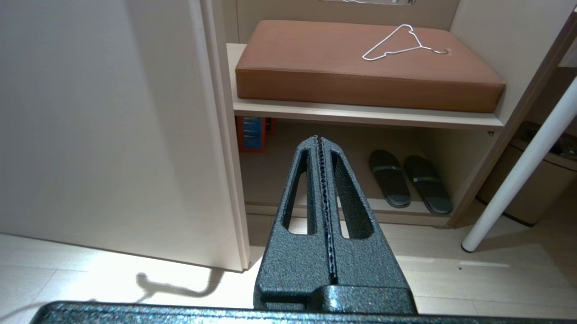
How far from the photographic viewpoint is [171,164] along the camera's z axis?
0.613 m

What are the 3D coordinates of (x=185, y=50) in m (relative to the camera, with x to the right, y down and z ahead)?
(-0.156, -0.171, 0.447)

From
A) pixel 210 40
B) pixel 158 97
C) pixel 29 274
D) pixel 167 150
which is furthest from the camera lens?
pixel 29 274

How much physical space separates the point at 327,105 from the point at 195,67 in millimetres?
392

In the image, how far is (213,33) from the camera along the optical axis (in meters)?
0.436

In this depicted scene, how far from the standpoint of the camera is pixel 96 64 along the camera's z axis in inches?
19.22

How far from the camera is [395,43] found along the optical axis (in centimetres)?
88.4

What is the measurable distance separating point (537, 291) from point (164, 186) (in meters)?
1.059

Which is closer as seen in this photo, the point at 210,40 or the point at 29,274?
the point at 210,40

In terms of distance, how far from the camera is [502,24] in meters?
0.738

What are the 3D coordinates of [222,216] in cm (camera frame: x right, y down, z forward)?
(-15.6, 13.2, 69.9)

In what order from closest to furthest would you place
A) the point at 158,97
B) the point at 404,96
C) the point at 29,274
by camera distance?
the point at 158,97 < the point at 404,96 < the point at 29,274

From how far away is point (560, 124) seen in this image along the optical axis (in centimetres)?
60.3

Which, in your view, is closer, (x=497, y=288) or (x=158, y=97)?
(x=158, y=97)

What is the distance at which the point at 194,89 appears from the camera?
0.490 metres

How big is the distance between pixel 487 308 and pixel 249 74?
90.2 cm

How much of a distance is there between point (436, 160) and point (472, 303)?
0.484 meters

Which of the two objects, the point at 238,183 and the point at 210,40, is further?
the point at 238,183

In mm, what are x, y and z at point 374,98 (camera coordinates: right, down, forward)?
(228, -164, 752)

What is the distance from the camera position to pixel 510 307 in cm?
78.5

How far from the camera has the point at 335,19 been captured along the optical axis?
1058mm

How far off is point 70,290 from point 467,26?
143.6 cm

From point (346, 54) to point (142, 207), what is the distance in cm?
67.4
